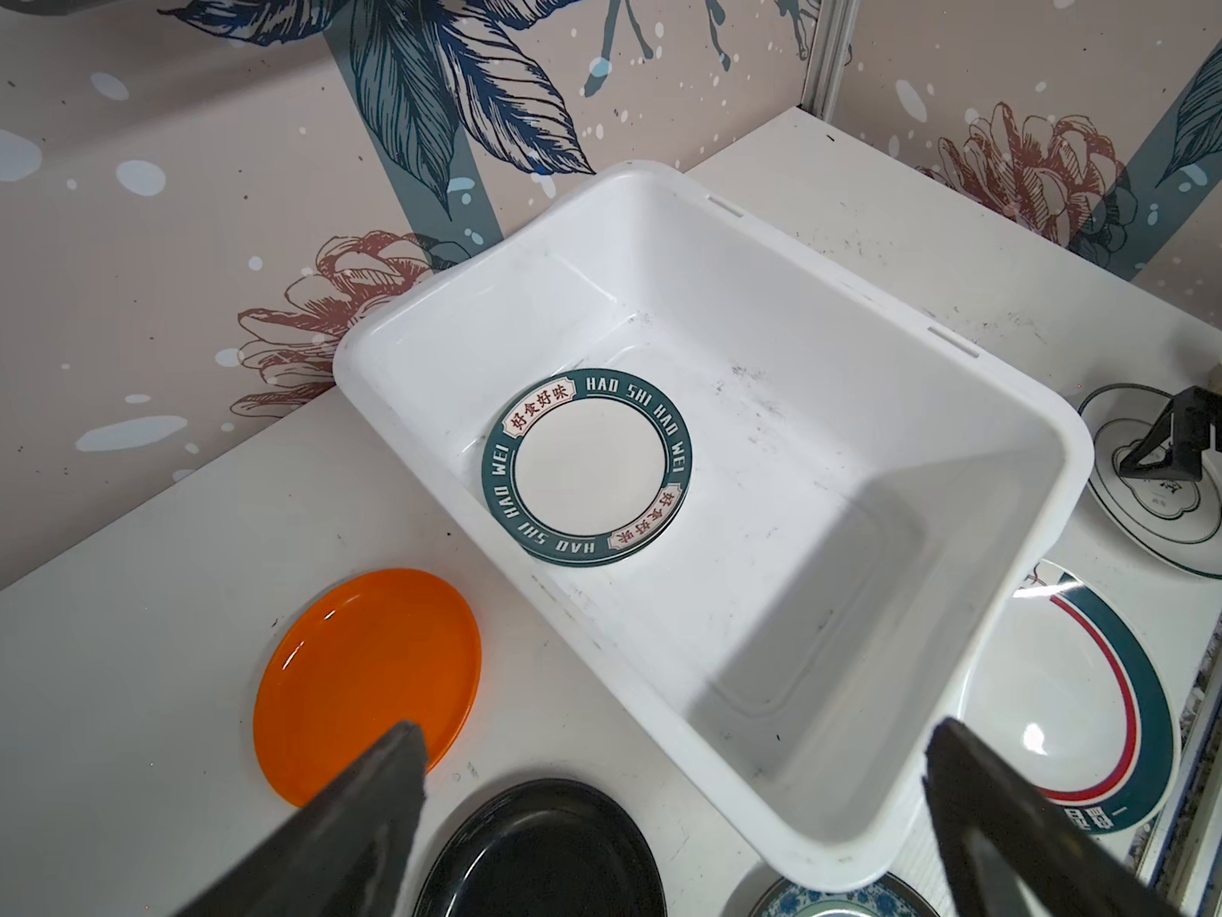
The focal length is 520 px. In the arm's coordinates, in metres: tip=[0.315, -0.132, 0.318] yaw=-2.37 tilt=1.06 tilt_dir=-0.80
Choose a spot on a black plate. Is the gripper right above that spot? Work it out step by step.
Black plate: at (547, 854)
Where the gripper would land: (670, 801)
Error right in the picture ≈ -0.078 m
Error up in the picture ≈ -0.026 m
Picture right, in the arm's axes = (cos(yaw), sin(yaw)) = (cos(-2.37), sin(-2.37)) = (-0.717, -0.697)
Picture up, in the arm's axes = (-sin(yaw), cos(yaw)) = (0.697, -0.717)
Move = error right × picture right + error up × picture up = -0.078 × (-0.717, -0.697) + (-0.026) × (0.697, -0.717) = (0.038, 0.073) m
Target = tip + move = (0.315, -0.132) + (0.038, 0.073) = (0.353, -0.059) m
Length of the move = √(0.038² + 0.073²) = 0.082 m
Lined up (within 0.02 m)? 0.082 ≥ 0.02, so no
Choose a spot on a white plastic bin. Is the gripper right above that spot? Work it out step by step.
White plastic bin: at (893, 466)
Where the gripper would land: (670, 801)
Error right in the picture ≈ 0.195 m
Error up in the picture ≈ 0.228 m
Picture right, in the arm's axes = (cos(yaw), sin(yaw)) = (cos(-2.37), sin(-2.37)) = (-0.717, -0.697)
Picture up, in the arm's axes = (-sin(yaw), cos(yaw)) = (0.697, -0.717)
Move = error right × picture right + error up × picture up = 0.195 × (-0.717, -0.697) + 0.228 × (0.697, -0.717) = (0.019, -0.299) m
Target = tip + move = (0.315, -0.132) + (0.019, -0.299) = (0.334, -0.431) m
Length of the move = √(0.019² + (-0.299)²) = 0.300 m
Lined up (within 0.02 m)? 0.300 ≥ 0.02, so no
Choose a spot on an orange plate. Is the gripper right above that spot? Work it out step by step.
Orange plate: at (374, 660)
Where the gripper would land: (670, 801)
Error right in the picture ≈ -0.218 m
Error up in the picture ≈ 0.083 m
Picture right, in the arm's axes = (cos(yaw), sin(yaw)) = (cos(-2.37), sin(-2.37)) = (-0.717, -0.697)
Picture up, in the arm's axes = (-sin(yaw), cos(yaw)) = (0.697, -0.717)
Move = error right × picture right + error up × picture up = -0.218 × (-0.717, -0.697) + 0.083 × (0.697, -0.717) = (0.214, 0.092) m
Target = tip + move = (0.315, -0.132) + (0.214, 0.092) = (0.529, -0.040) m
Length of the move = √(0.214² + 0.092²) = 0.233 m
Lined up (within 0.02 m)? 0.233 ≥ 0.02, so no
